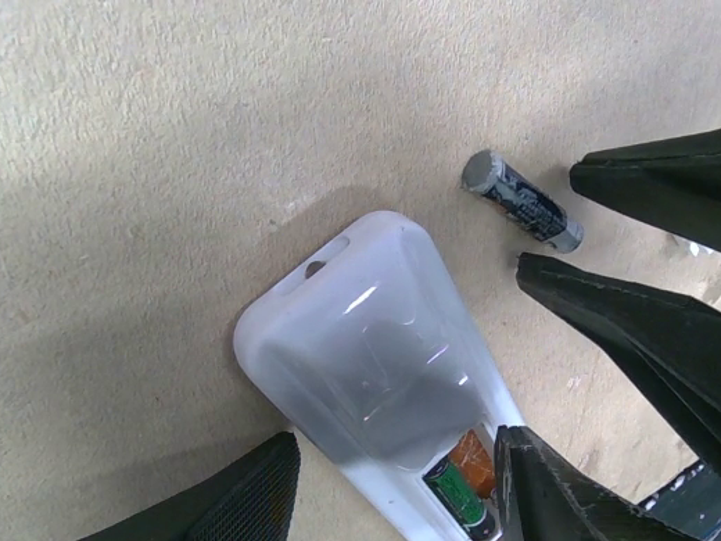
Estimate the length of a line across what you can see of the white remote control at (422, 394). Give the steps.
Real size ≈ 4.7 cm
Edge pixels: (342, 472), (482, 337)
Size in pixels = sqrt((482 - 342)^2 + (472 - 337)^2) = 194 px
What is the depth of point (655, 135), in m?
0.182
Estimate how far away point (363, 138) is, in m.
0.128
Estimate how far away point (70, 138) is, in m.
0.099
